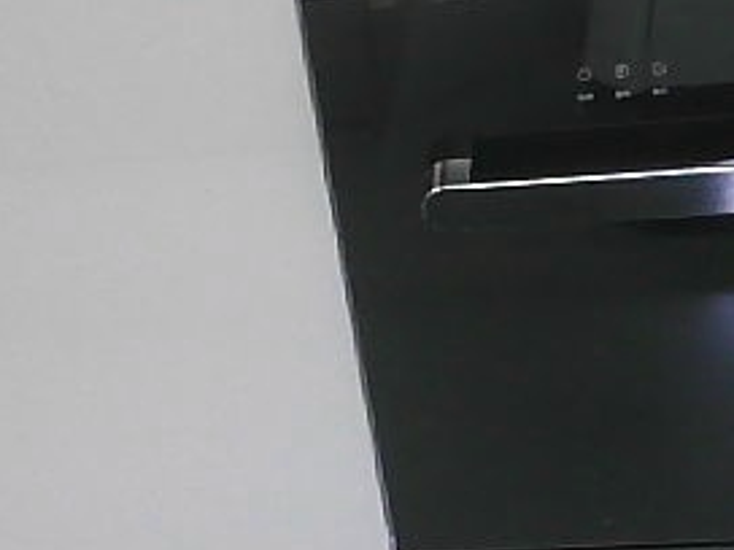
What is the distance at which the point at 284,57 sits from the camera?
0.89 m

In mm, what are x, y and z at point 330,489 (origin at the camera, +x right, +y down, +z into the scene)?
(-29, 173, 1069)

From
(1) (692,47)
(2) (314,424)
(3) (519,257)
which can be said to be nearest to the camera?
(1) (692,47)

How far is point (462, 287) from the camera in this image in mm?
957

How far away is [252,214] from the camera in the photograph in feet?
3.12

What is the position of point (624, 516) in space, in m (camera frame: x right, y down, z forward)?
(0.207, 0.195, 1.056)

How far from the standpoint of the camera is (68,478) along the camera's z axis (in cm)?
109.7

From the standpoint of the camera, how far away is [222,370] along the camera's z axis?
1023mm

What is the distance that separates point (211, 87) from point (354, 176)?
0.365 ft

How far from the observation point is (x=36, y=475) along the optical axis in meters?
1.10

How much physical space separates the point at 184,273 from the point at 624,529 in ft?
1.33

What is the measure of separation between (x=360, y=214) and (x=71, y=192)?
202 millimetres

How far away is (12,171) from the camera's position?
0.96m

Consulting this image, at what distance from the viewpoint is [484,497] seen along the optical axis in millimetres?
1054

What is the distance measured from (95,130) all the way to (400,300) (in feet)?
0.79

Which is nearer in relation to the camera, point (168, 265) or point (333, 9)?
point (333, 9)

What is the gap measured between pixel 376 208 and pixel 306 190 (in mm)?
50

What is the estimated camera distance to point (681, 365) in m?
0.97

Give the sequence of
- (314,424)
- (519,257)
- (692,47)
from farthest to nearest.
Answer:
(314,424) → (519,257) → (692,47)

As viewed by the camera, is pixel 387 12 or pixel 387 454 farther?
pixel 387 454

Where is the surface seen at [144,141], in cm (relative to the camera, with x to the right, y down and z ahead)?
(-15.1, -9.0, 93.2)

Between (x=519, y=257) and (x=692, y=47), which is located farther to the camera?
(x=519, y=257)

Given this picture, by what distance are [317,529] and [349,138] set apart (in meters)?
0.35
